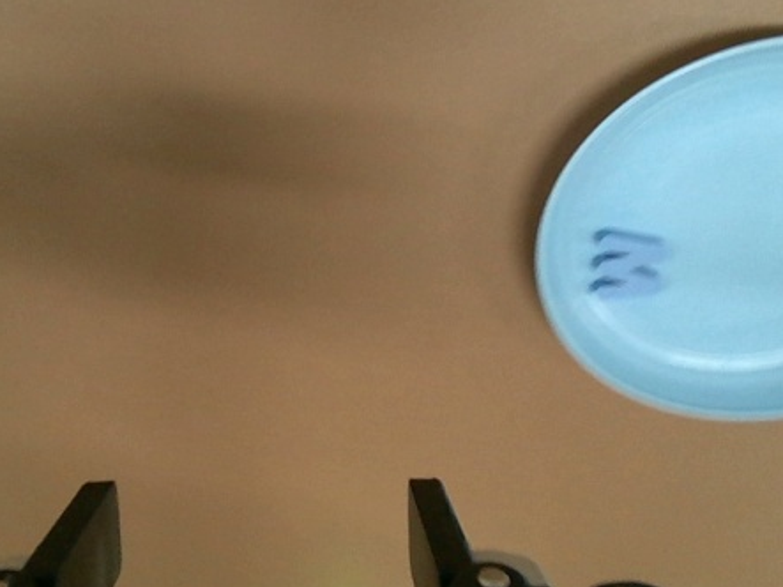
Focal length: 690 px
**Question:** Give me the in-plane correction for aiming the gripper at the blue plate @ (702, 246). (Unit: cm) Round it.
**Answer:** right by 21 cm and up by 4 cm

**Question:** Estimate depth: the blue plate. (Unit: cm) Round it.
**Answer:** 34 cm

